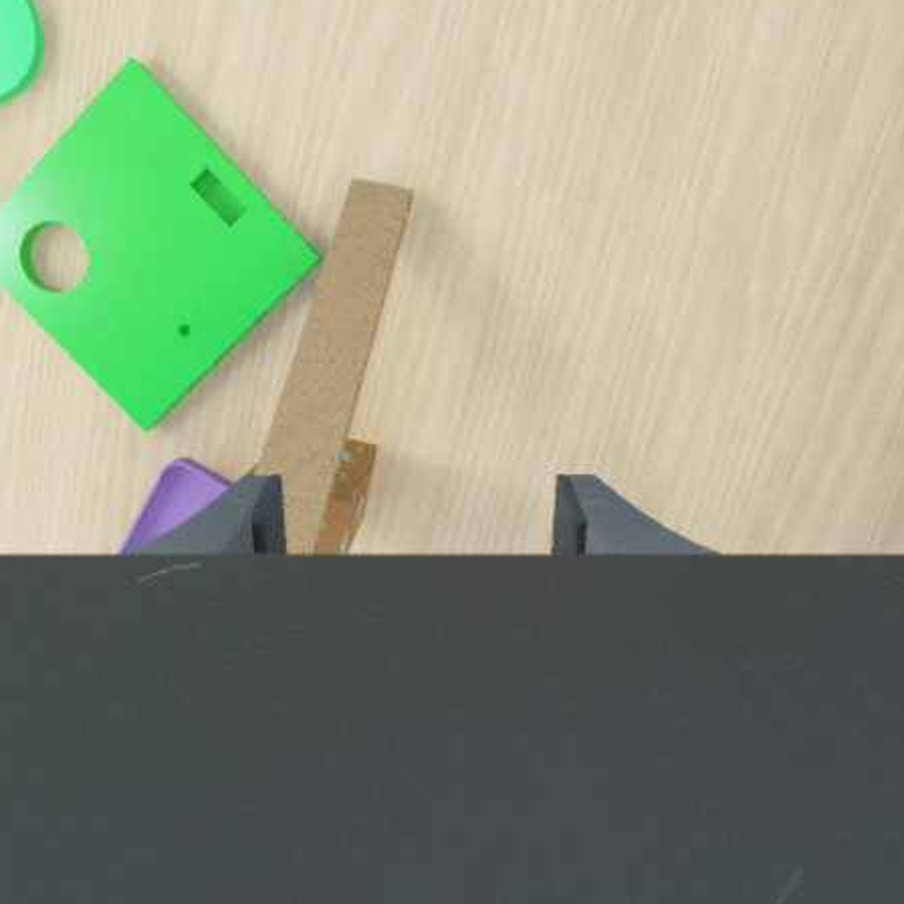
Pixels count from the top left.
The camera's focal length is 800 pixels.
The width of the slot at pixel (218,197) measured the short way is 0.017m.
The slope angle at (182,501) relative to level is 0 deg.
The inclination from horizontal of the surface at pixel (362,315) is 41 deg.
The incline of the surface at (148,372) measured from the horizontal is 0 deg.
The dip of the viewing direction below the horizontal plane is 77 deg.
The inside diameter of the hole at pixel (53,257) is 0.048m.
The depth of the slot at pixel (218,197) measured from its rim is 0.014m.
